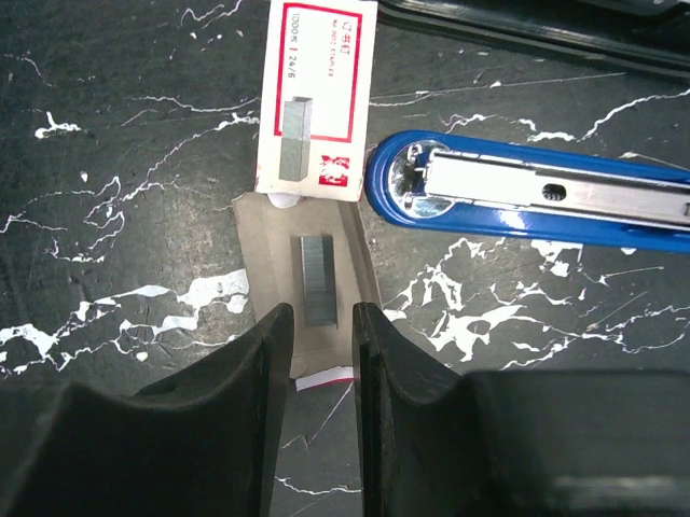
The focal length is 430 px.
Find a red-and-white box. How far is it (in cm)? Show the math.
Pixel: (319, 45)
Endpoints: (262, 92), (368, 101)
Size in the image = sqrt((368 - 262)**2 + (101 - 92)**2) = 106 px
Real size ~ 3.6 cm
Depth = focal length * real size / size in the image = 430 * 3.6 / 106 = 14.6 cm
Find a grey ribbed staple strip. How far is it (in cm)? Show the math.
Pixel: (317, 248)
Endpoints: (316, 236), (322, 326)
Size in the image = sqrt((322 - 316)**2 + (326 - 236)**2) = 90 px
Real size ~ 3.5 cm
Depth = focal length * real size / size in the image = 430 * 3.5 / 90 = 16.7 cm
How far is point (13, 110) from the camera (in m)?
0.152
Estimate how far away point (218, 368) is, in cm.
8.5
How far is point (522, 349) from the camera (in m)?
0.180
